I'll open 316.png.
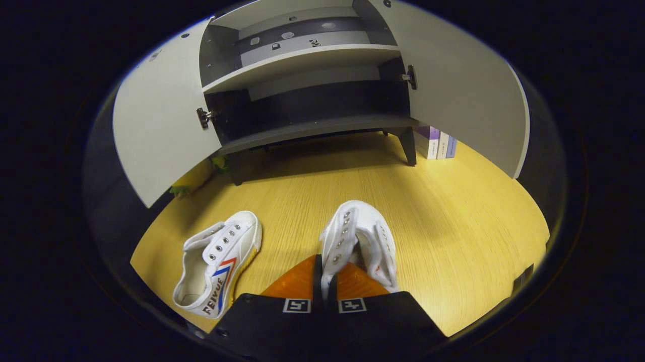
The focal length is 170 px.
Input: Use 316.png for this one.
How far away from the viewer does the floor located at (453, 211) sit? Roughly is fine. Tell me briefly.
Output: 212 mm, roughly.
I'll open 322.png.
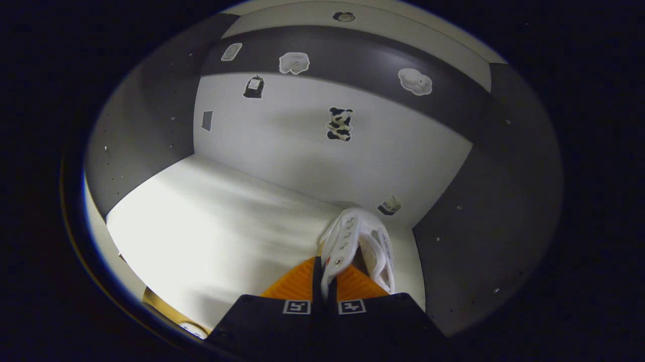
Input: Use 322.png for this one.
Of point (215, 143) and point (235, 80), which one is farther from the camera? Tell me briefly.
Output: I'd go with point (215, 143).
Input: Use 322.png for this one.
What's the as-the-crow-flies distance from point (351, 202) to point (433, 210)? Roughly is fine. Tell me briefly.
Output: About 146 mm, straight-line.
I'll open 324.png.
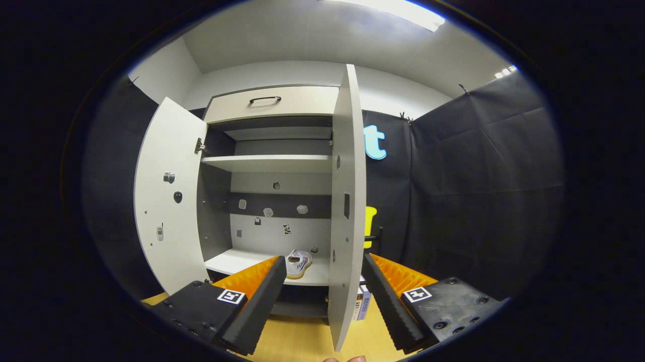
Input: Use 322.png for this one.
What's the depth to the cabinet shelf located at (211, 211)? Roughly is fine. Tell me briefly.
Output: Roughly 186 mm.
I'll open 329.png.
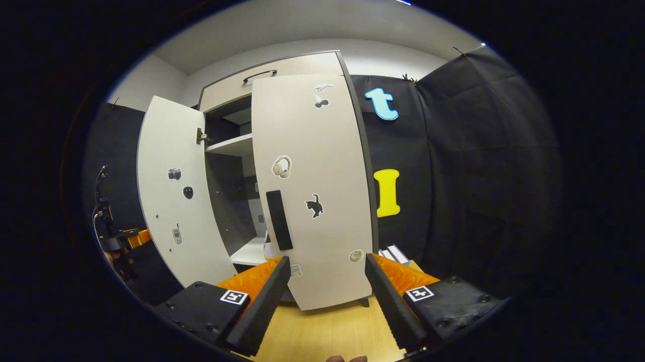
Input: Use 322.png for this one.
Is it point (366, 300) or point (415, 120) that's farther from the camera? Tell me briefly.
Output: Point (415, 120) sits farther back.
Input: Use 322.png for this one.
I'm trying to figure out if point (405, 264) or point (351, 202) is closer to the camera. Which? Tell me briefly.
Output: Point (405, 264).
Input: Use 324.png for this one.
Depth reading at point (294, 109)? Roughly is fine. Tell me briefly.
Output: Its depth is about 469 mm.
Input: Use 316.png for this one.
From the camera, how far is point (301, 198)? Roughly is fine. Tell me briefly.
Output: The depth is 324 mm.
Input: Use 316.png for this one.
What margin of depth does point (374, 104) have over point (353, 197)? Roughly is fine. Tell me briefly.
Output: Point (374, 104) is farther by 205 mm.
